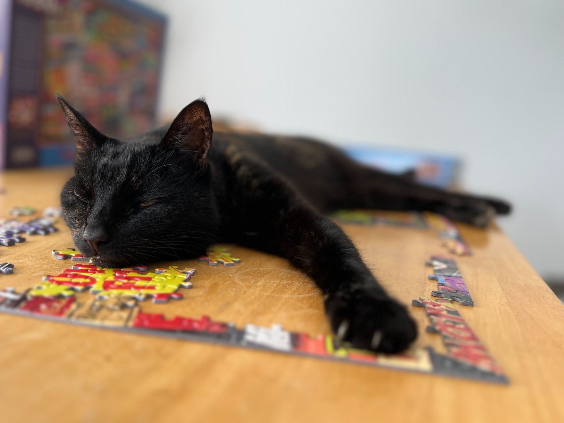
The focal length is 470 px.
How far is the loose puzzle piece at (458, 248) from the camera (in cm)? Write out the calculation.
Edges: (442, 244), (470, 250)
Real size ≈ 2.8 cm
Size in the image = √((470 − 442)² + (250 − 244)²) = 29 px
Distance = focal length × real size / size in the image = 470 × 2.8 / 29 = 45.4 cm
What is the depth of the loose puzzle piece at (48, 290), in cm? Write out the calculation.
Edges: (28, 291), (75, 292)
Real size ≈ 2.7 cm
Size in the image = √((75 − 28)² + (292 − 291)²) = 47 px
Distance = focal length × real size / size in the image = 470 × 2.7 / 47 = 27.0 cm
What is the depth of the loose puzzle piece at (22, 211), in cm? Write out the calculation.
Edges: (9, 212), (35, 211)
Real size ≈ 2.6 cm
Size in the image = √((35 − 9)² + (212 − 211)²) = 26 px
Distance = focal length × real size / size in the image = 470 × 2.6 / 26 = 47.0 cm
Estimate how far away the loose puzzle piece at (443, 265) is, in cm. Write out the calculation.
Edges: (426, 264), (458, 267)
Real size ≈ 2.7 cm
Size in the image = √((458 − 426)² + (267 − 264)²) = 32 px
Distance = focal length × real size / size in the image = 470 × 2.7 / 32 = 39.7 cm
